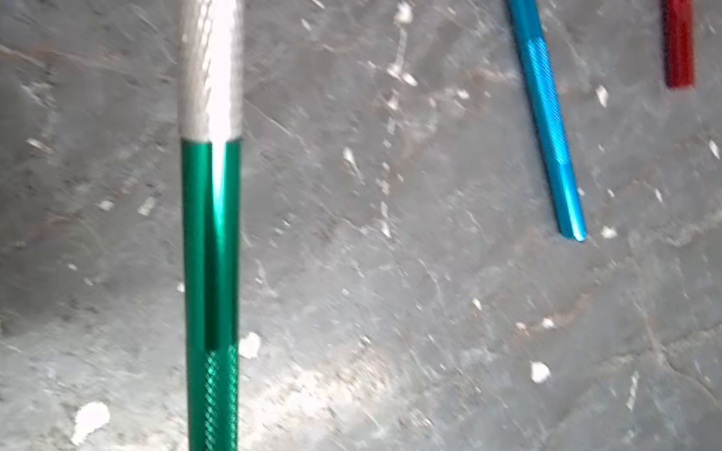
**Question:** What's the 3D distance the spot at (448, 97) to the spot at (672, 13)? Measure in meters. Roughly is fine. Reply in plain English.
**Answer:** The real-world distance between the spot at (448, 97) and the spot at (672, 13) is approximately 0.10m.

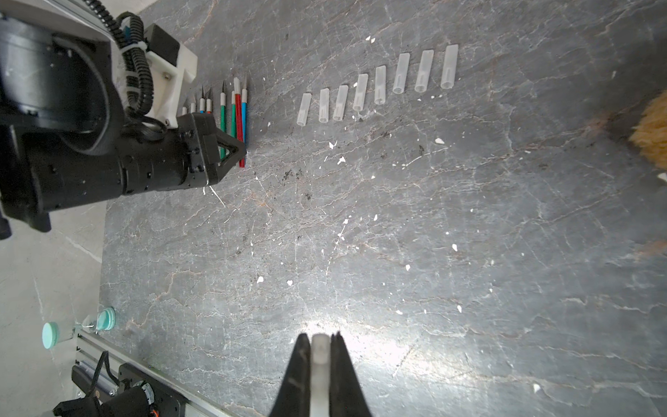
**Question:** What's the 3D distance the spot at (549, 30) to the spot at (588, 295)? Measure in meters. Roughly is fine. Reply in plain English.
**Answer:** The real-world distance between the spot at (549, 30) and the spot at (588, 295) is approximately 0.22m.

